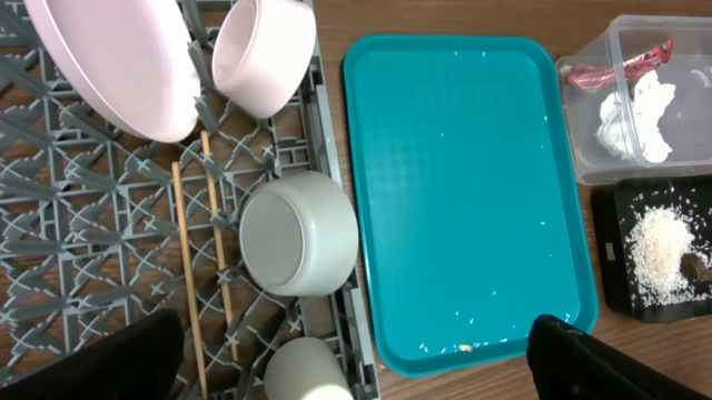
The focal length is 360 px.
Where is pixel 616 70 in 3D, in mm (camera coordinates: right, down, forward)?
(302, -152, 415)

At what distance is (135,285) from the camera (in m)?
0.356

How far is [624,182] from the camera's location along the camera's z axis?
514 mm

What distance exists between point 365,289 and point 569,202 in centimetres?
30.1

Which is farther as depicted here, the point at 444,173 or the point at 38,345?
the point at 444,173

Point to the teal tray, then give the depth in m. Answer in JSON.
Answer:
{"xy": [456, 190], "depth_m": 0.456}

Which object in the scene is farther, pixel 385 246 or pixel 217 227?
pixel 385 246

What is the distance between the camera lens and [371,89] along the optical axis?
0.449 m

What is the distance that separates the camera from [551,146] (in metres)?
0.499

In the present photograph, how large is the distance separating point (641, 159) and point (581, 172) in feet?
0.237

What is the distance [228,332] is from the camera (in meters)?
0.361

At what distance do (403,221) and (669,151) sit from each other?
16.74 inches

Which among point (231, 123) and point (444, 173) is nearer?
point (231, 123)

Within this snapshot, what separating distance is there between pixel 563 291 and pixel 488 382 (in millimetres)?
155

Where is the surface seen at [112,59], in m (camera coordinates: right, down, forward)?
(-0.196, -0.114, 0.286)

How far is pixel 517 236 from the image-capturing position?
1.532ft

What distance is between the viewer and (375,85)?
452 millimetres

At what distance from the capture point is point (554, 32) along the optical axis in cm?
53.4
